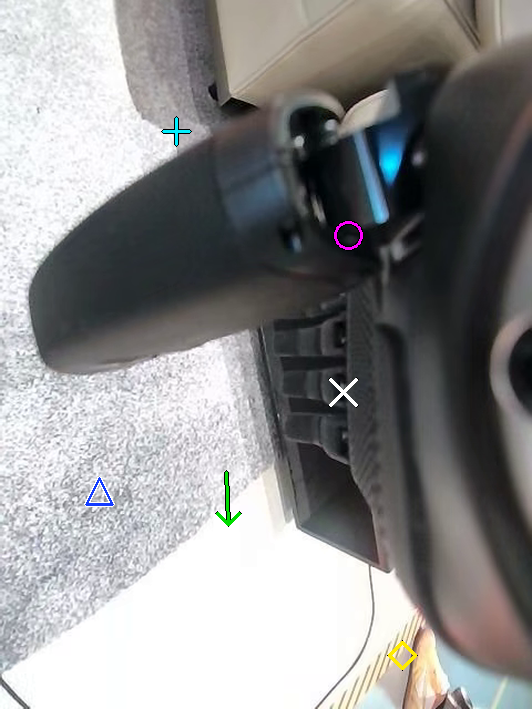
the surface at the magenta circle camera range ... 5.9 cm
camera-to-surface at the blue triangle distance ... 41.7 cm
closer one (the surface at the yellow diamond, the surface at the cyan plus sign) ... the surface at the cyan plus sign
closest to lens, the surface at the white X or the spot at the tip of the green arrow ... the surface at the white X
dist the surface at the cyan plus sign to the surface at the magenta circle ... 56.0 cm
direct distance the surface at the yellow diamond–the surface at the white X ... 139.4 cm
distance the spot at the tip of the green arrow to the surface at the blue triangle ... 24.0 cm
